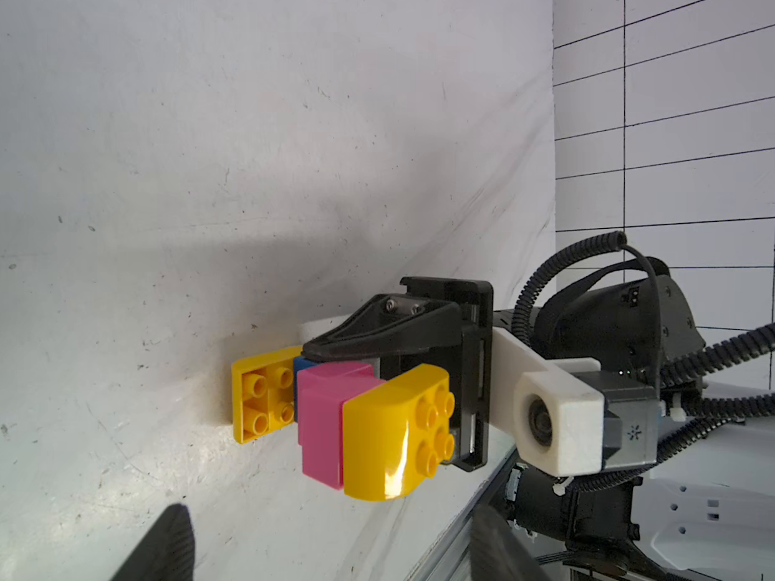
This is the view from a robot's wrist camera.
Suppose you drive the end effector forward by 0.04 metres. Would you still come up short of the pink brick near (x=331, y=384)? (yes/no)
yes
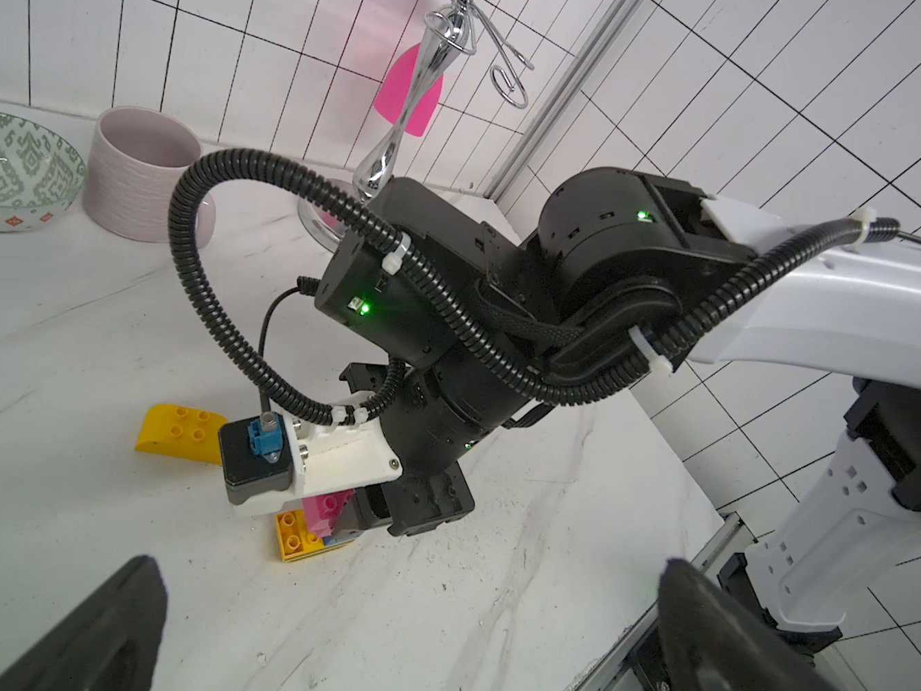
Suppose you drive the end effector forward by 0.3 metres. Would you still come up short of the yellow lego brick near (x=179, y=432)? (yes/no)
no
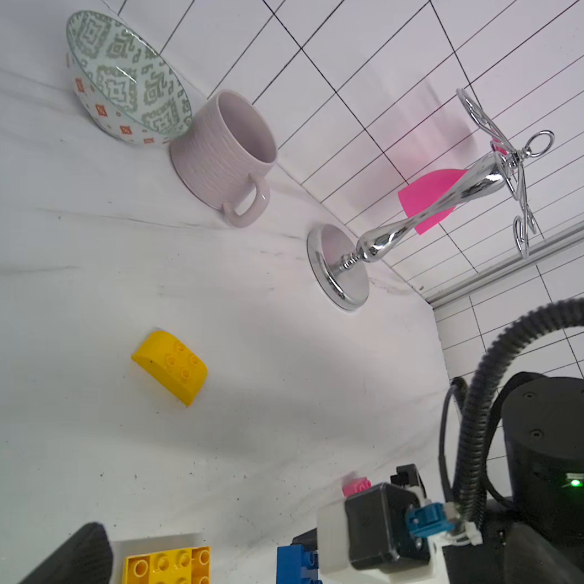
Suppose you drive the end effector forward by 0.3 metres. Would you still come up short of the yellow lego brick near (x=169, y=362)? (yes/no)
no
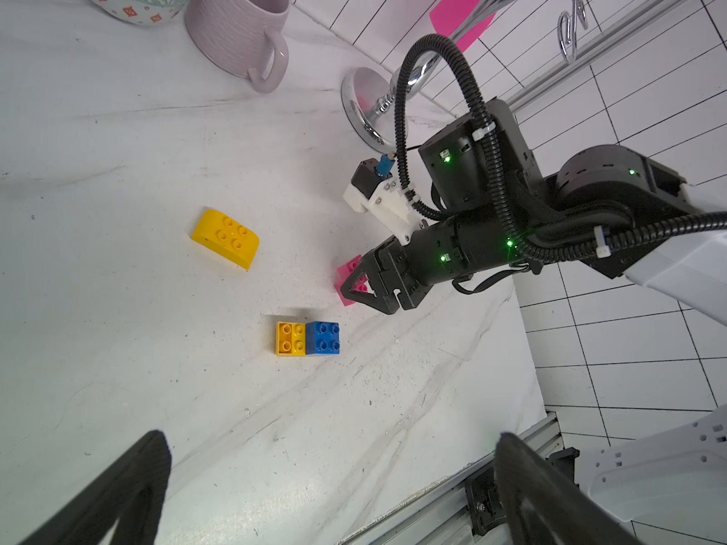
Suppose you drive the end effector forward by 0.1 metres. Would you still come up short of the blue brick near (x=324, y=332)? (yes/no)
yes
